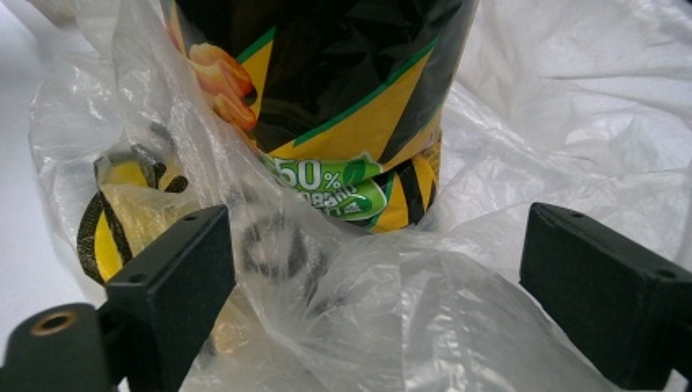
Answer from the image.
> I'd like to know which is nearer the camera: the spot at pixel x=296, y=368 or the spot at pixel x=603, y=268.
The spot at pixel x=603, y=268 is closer to the camera.
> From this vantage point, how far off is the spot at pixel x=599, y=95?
Its depth is about 8.7 inches.
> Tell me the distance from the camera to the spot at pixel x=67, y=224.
Looks like 6.6 inches.
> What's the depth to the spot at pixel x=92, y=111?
Close to 8.8 inches.
